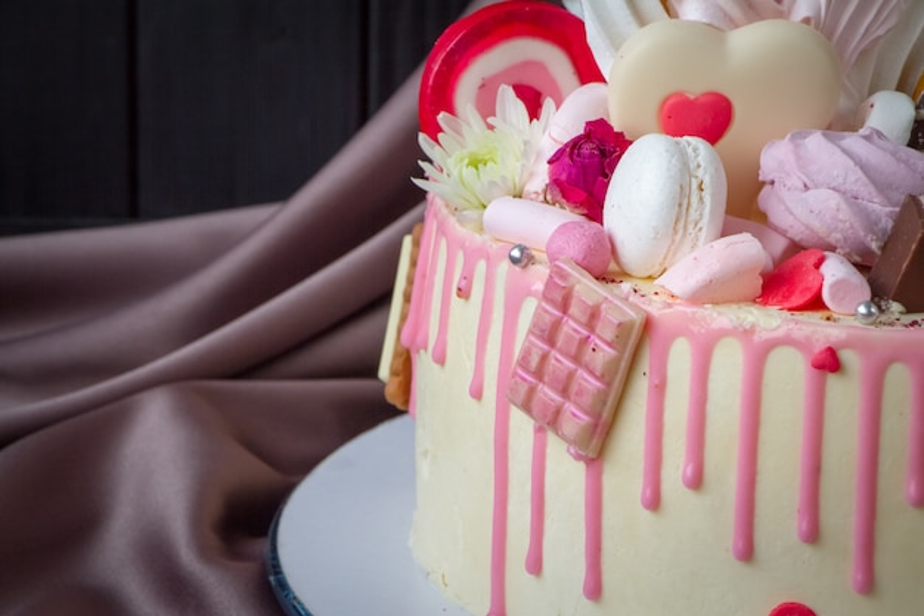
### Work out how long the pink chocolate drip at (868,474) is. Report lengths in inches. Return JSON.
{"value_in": 2.6}

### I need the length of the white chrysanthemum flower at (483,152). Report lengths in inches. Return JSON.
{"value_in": 2.0}

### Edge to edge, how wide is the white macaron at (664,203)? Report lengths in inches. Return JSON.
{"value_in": 1.7}

